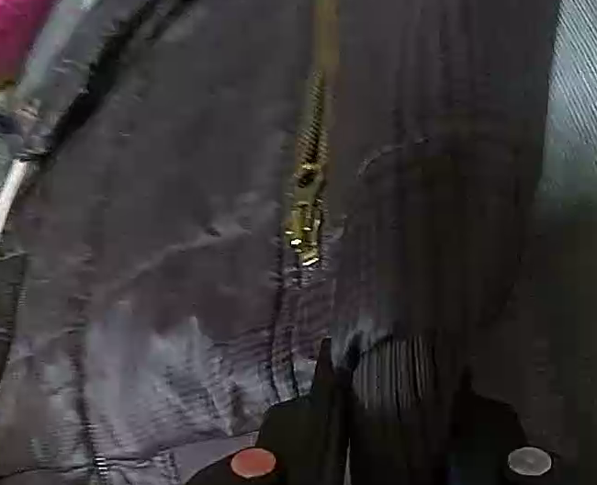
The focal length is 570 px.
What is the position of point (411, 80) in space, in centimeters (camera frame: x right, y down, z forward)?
(2.8, -4.1, 13.6)

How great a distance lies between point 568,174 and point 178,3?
1.018 feet

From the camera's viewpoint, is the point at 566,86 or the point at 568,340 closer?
the point at 568,340

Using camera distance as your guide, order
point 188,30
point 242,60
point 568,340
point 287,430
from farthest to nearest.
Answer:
point 188,30, point 242,60, point 568,340, point 287,430

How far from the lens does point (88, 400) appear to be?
239 millimetres

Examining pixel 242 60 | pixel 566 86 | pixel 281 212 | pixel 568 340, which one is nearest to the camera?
pixel 568 340

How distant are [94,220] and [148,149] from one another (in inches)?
2.09

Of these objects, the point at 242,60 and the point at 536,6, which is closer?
the point at 536,6

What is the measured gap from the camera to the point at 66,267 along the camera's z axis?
0.301 m

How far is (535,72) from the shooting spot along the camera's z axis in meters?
0.130

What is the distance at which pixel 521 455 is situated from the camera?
0.252ft

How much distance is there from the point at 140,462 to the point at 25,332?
16.4cm

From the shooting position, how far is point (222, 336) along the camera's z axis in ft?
0.583

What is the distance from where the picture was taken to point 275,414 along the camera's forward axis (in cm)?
9.6

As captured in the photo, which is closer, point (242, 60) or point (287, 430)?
point (287, 430)

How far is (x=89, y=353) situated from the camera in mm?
240

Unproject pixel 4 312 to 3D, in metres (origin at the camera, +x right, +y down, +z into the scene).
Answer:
(-0.234, 0.058, 0.403)

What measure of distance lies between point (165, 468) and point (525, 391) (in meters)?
0.150

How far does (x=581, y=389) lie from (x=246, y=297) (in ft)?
0.337

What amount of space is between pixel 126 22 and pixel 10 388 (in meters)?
0.267

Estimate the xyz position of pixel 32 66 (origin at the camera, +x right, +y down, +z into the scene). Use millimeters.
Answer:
(-403, -250, 748)

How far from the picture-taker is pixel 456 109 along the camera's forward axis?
0.122 m

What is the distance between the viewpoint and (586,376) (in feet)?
0.353
